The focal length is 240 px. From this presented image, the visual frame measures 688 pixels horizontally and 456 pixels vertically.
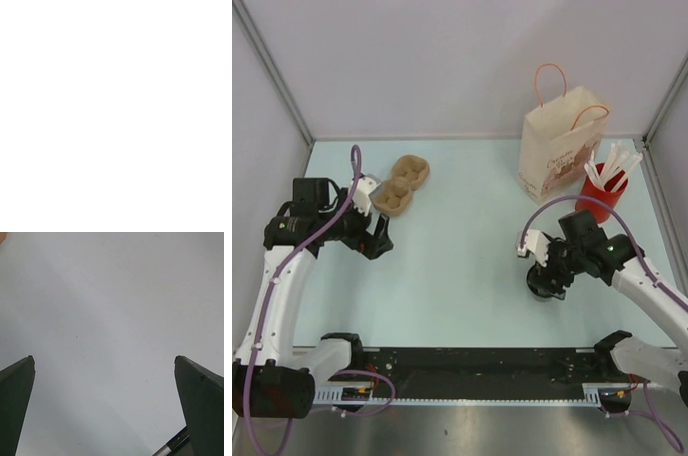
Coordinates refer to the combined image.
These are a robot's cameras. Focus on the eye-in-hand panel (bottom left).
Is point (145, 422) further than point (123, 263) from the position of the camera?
Yes

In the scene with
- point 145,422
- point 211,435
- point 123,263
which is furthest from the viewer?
point 145,422

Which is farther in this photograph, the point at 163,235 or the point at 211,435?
the point at 163,235

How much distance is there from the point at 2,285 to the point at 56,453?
10.17 inches

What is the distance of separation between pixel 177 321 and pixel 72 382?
18.2 centimetres

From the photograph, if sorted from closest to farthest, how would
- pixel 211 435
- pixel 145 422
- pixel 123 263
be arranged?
pixel 211 435 < pixel 123 263 < pixel 145 422

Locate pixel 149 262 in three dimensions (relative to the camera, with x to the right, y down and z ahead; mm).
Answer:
(56, -121, 354)

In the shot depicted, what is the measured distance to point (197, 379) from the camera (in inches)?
4.52

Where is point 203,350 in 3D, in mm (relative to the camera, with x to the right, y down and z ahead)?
(142, 10, 377)

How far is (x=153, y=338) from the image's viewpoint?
366 mm

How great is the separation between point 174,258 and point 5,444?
336 millimetres

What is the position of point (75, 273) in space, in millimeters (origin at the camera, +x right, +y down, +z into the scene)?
(-53, -102, 343)

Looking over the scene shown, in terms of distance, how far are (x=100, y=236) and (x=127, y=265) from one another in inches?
2.26

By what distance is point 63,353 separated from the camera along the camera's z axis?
0.352m

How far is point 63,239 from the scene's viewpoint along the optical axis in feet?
1.104

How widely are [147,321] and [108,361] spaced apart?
84 mm

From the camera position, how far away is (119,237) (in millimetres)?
346

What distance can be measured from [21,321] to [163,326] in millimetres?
209

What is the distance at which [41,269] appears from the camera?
337mm

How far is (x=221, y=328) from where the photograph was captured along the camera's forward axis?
1.236ft

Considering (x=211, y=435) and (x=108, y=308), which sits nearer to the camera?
(x=211, y=435)

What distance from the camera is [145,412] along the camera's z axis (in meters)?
0.375

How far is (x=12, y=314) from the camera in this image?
13.30 inches
